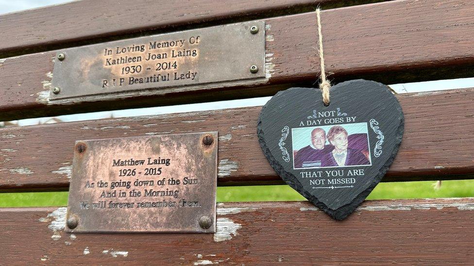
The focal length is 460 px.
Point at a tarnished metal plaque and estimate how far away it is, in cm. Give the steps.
Location: (161, 60)
Endpoints: (54, 76), (263, 47)
Span in the image = sqrt((263 - 54)^2 + (76 - 47)^2) = 211 px
Real span ≈ 16.9 cm
Depth = focal length * real span / span in the image = 460 * 16.9 / 211 = 36.8 cm
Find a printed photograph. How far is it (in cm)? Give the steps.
Location: (331, 146)
Endpoints: (293, 148), (368, 144)
Span in the image = sqrt((368 - 293)^2 + (148 - 144)^2) = 75 px
Real span ≈ 5.0 cm
Depth = focal length * real span / span in the image = 460 * 5.0 / 75 = 30.7 cm
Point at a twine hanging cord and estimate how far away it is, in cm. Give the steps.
Location: (323, 76)
Endpoints: (318, 8), (327, 105)
Span in the image = sqrt((327 - 318)^2 + (105 - 8)^2) = 97 px
Real span ≈ 6.8 cm
Depth = focal length * real span / span in the image = 460 * 6.8 / 97 = 32.2 cm
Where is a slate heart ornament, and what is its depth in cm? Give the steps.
Location: (332, 142)
Endpoints: (264, 150), (402, 132)
Span in the image = sqrt((402 - 264)^2 + (150 - 132)^2) = 139 px
Real span ≈ 9.4 cm
Depth = focal length * real span / span in the image = 460 * 9.4 / 139 = 31.1 cm
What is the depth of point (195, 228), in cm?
31.6
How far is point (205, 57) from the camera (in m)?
0.355
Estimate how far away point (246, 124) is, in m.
0.334
